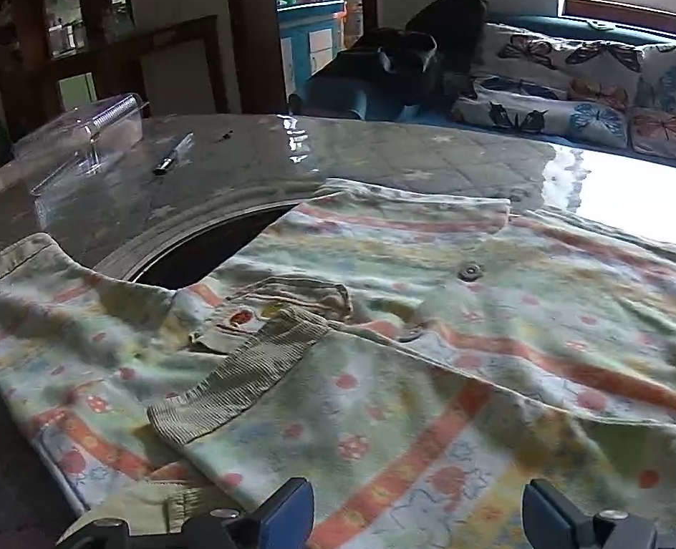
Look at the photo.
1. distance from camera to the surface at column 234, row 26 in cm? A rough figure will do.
About 260 cm from the camera.
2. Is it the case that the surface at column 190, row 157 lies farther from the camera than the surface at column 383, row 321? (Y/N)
Y
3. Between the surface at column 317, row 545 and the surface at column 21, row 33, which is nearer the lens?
The surface at column 317, row 545, it seems.
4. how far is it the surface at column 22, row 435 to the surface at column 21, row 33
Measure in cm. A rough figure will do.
About 475 cm apart.
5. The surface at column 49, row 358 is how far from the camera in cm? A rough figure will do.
It's roughly 30 cm from the lens.
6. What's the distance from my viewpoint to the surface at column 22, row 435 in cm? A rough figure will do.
Somewhere near 25 cm.
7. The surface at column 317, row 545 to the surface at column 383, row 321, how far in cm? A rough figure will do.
Approximately 15 cm.
